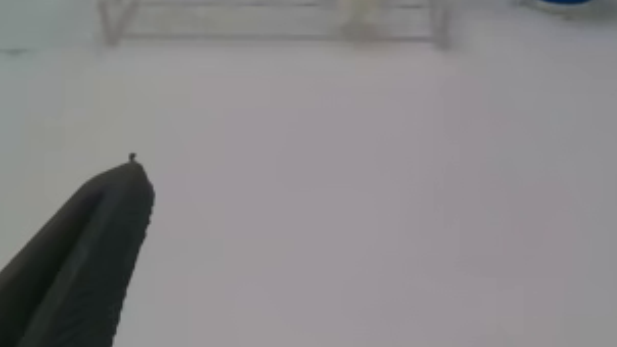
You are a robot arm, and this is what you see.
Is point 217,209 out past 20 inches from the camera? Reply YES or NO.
NO.
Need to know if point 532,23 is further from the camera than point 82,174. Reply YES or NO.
YES.
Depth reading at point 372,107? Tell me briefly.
Roughly 16.0 inches.
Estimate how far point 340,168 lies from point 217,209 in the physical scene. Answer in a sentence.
I'd say 2.8 inches.
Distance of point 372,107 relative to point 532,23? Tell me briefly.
~6.5 inches
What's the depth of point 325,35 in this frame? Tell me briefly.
Around 18.5 inches.
